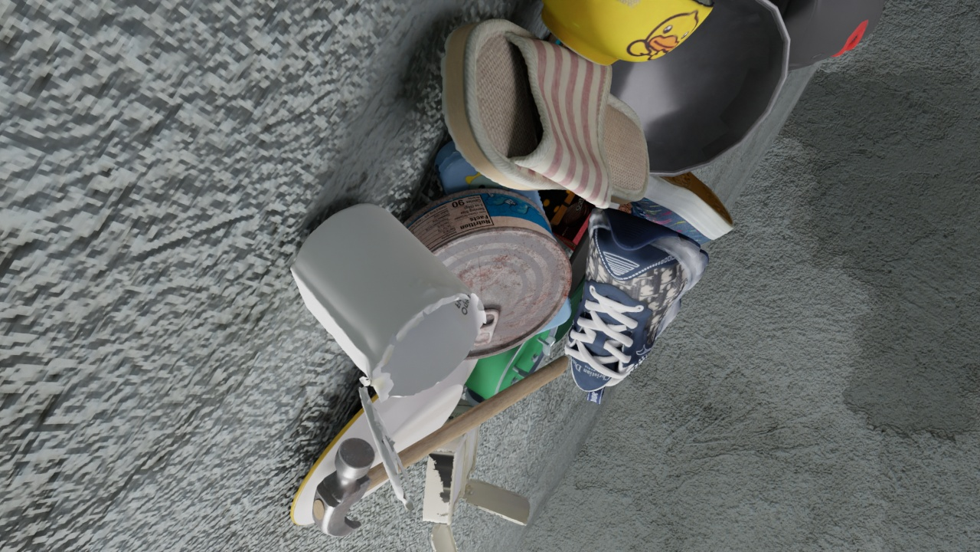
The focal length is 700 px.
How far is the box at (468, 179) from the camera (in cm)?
54.1
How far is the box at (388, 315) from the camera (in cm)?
39.1
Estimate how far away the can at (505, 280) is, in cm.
50.5
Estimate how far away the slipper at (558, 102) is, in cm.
48.2
